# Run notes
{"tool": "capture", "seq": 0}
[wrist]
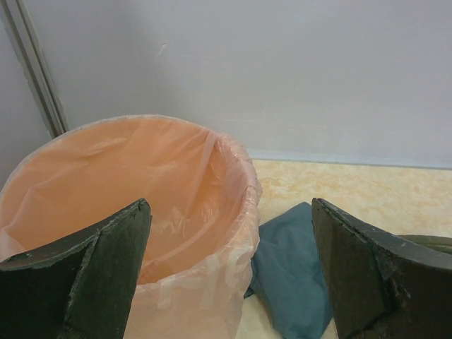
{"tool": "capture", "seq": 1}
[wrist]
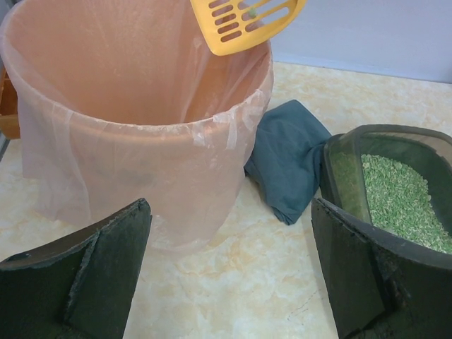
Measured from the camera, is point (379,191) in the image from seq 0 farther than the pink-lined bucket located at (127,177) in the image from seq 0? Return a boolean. true
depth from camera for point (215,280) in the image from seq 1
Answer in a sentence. The depth is 0.380 m.
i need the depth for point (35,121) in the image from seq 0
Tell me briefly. 0.583 m.
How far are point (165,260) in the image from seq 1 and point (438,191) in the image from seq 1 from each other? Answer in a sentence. I'd say 0.510 m.
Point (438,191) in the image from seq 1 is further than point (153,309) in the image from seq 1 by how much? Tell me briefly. Around 0.169 m deeper.
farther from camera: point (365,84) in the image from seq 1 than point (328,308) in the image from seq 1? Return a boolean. true
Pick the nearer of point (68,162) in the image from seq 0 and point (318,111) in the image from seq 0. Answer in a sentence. I'd say point (68,162) in the image from seq 0.
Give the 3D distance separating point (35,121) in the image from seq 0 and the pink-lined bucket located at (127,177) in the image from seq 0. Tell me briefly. About 0.357 m apart.
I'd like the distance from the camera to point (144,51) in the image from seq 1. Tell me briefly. About 0.349 m.
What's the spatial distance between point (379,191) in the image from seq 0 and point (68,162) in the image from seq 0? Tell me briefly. 0.647 m or so.
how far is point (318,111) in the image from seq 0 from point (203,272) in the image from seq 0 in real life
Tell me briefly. ~0.557 m
